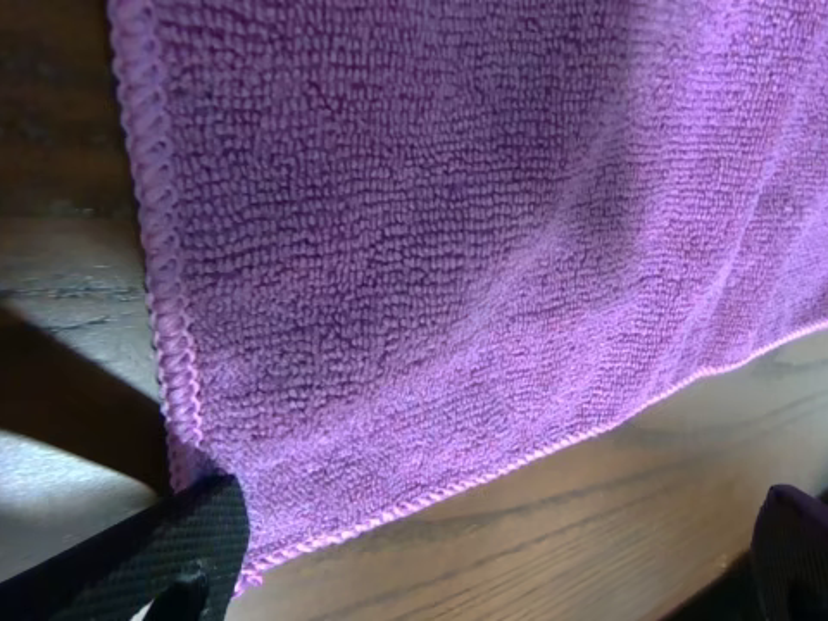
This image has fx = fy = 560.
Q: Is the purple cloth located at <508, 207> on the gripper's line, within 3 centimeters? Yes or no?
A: No.
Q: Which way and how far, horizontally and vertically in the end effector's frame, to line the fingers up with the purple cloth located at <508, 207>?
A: Right 0.3 centimeters / up 4.6 centimeters.
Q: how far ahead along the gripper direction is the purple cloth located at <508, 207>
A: 2.2 centimeters.
